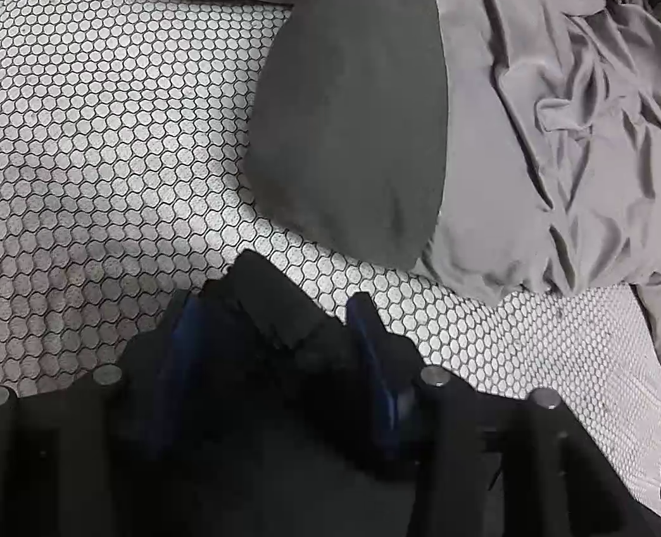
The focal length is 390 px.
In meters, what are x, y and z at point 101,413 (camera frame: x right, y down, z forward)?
(-0.044, 0.031, 0.066)

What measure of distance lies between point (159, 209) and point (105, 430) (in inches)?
5.09

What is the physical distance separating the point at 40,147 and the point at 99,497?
17.1cm

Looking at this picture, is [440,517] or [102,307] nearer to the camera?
[440,517]

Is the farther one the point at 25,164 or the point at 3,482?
the point at 25,164

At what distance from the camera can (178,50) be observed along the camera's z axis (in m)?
0.197

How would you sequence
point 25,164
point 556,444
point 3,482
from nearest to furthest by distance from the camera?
point 3,482 < point 556,444 < point 25,164

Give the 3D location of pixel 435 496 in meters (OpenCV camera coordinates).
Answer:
(0.019, 0.039, 0.056)

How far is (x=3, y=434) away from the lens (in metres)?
0.053

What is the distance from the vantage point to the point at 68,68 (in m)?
0.160

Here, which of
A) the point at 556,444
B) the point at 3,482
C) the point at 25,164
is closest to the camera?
the point at 3,482

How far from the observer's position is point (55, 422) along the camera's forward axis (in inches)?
2.49

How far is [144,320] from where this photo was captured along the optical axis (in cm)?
15.5

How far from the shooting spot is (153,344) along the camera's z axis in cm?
9.1

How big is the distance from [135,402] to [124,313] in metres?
0.092

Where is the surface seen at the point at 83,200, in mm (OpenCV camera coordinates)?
(-113, -28, 153)

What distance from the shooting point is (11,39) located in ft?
0.470

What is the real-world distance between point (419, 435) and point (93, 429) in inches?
2.56

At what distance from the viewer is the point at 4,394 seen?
6.2 centimetres

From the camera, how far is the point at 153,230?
0.548 ft

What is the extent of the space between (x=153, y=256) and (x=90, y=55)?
0.127 meters

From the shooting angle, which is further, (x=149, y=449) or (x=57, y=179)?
(x=57, y=179)

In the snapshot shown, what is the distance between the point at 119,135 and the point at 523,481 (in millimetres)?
209
